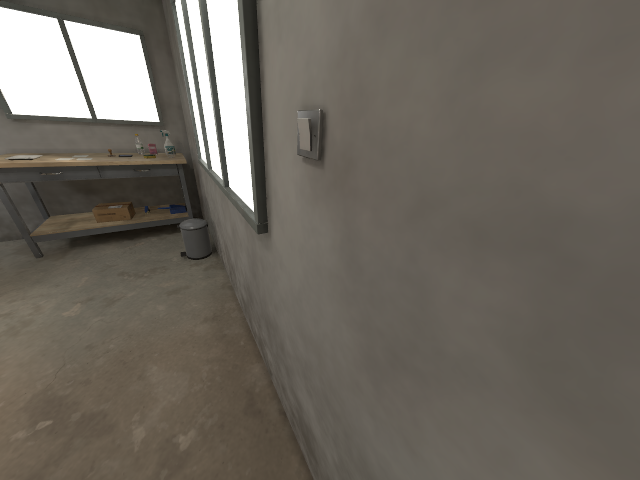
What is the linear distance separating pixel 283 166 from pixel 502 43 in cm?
47.2

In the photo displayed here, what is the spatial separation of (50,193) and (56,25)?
1.612m

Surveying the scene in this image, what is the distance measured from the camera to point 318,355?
24.90 inches

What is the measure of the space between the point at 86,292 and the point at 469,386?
260.7 cm

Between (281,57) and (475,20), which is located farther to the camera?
(281,57)

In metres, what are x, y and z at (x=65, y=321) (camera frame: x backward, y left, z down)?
(-1.563, 1.770, 0.567)

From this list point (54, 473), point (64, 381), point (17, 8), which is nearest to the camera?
point (54, 473)

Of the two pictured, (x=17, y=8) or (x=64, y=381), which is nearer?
(x=64, y=381)

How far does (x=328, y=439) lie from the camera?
69.5 centimetres

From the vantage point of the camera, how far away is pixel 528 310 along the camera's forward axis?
20.1 cm

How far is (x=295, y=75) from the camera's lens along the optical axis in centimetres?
45.1

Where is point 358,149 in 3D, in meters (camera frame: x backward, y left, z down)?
(-0.342, -0.059, -0.138)

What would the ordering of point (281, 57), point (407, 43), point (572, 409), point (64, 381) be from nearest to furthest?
point (572, 409) → point (407, 43) → point (281, 57) → point (64, 381)

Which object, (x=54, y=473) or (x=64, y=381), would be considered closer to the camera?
(x=54, y=473)

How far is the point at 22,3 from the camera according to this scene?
6.349ft

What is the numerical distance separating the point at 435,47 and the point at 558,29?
0.096m

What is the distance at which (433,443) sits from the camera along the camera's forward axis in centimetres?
32.9

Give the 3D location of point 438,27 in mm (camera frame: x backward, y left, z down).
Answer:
(-218, -115, -206)

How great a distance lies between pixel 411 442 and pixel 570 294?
1.155 feet

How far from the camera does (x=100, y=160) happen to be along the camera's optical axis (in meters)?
2.159

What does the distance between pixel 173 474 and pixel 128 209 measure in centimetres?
255.8

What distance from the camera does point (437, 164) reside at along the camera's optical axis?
0.804ft

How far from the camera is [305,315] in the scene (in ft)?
2.155
